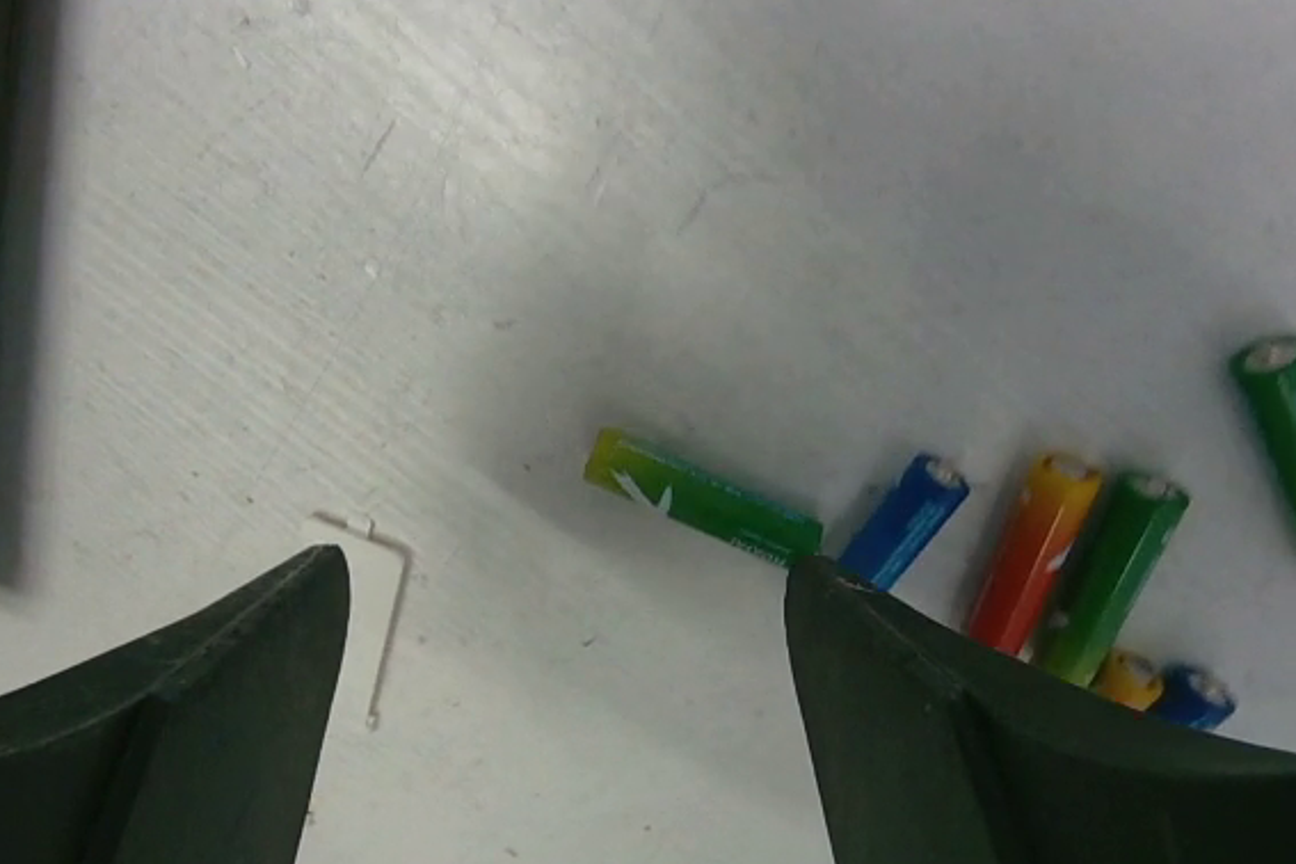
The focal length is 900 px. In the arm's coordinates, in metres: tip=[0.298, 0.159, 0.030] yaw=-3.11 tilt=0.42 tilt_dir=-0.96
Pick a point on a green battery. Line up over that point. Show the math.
Green battery: pixel (634, 469)
Spot straight below the gripper: (598, 492)
Gap right in the image ≈ 0.007 m
Gap up in the image ≈ 0.010 m
Image right, in the arm's axes = (cos(yaw), sin(yaw)) = (cos(-3.11), sin(-3.11)) = (-1.000, -0.032)
Image up, in the arm's axes = (-sin(yaw), cos(yaw)) = (0.032, -1.000)
Move = gap right × image right + gap up × image up = 0.007 × (-1.000, -0.032) + 0.010 × (0.032, -1.000) = (-0.007, -0.010) m
New position = tip + move = (0.298, 0.159) + (-0.007, -0.010) = (0.291, 0.149) m
Length of the move = √((-0.007)² + (-0.010)²) = 0.012 m
Lined up already (within 0.02 m)? 0.012 < 0.02, so yes
